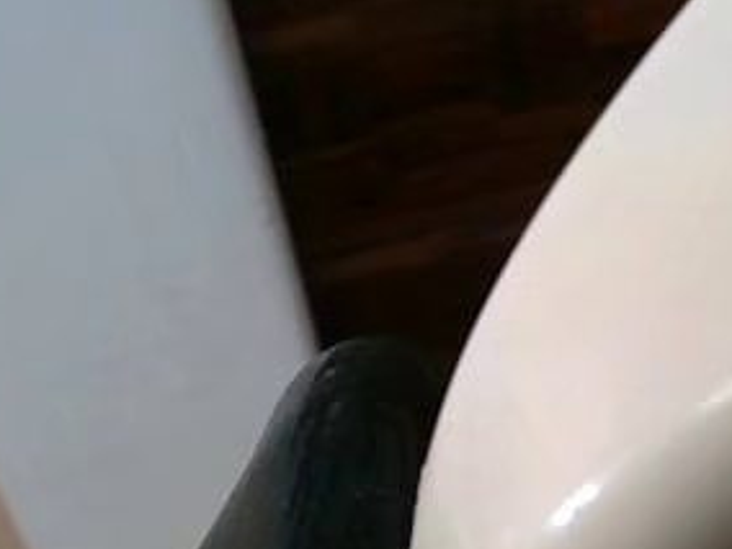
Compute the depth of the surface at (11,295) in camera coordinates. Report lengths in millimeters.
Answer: The surface at (11,295) sits about 371 mm away.
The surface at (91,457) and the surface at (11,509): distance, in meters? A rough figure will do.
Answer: 0.04 m or so.
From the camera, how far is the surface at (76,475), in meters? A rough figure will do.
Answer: Approximately 0.40 m.
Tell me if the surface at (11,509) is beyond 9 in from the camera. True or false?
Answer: true
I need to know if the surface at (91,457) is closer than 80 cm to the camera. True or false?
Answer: true
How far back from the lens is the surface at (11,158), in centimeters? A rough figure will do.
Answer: Approximately 35 cm.
